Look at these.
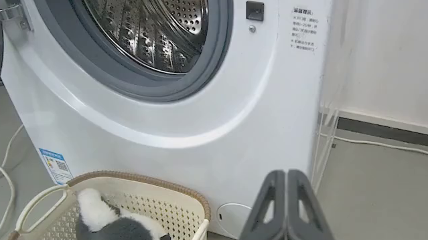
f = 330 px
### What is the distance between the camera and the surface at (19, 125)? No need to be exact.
The range from the camera to the surface at (19, 125) is 1.16 metres.

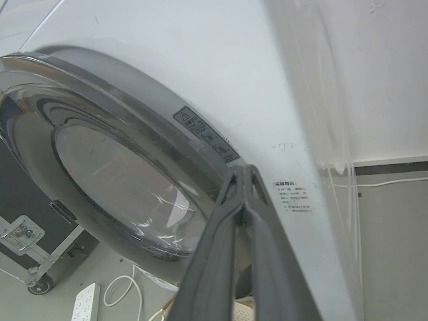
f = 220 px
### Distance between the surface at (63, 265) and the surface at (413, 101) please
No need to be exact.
The real-world distance between the surface at (63, 265) and the surface at (413, 101) is approximately 1.64 metres.

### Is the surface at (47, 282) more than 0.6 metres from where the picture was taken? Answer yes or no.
Yes

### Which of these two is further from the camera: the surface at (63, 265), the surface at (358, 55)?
Comparing the surface at (63, 265) with the surface at (358, 55), the object at greater depth is the surface at (63, 265).

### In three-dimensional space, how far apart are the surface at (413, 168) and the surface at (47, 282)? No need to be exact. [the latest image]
Straight-line distance, the surface at (413, 168) to the surface at (47, 282): 1.63 metres.

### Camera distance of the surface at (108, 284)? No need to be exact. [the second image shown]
The camera's distance to the surface at (108, 284) comes out to 0.97 metres.

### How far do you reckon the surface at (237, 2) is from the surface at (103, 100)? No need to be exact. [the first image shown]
A string stretched from the surface at (237, 2) to the surface at (103, 100) would measure 0.32 metres.

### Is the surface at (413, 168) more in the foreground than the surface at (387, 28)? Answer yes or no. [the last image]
No

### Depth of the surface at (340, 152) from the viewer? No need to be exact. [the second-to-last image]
Measured from the camera, the surface at (340, 152) is 0.92 metres away.

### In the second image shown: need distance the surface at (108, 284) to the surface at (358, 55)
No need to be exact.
The direct distance between the surface at (108, 284) and the surface at (358, 55) works out to 1.23 metres.

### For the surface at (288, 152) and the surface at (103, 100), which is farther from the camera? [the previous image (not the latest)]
Measured from the camera, the farther of the surface at (288, 152) and the surface at (103, 100) is the surface at (103, 100).

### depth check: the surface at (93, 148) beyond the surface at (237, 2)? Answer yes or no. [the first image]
Yes

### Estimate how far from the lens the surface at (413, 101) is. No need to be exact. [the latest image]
From where the picture was taken, the surface at (413, 101) is about 0.53 metres away.

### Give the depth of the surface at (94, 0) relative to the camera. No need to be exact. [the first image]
The depth at the surface at (94, 0) is 0.60 metres.

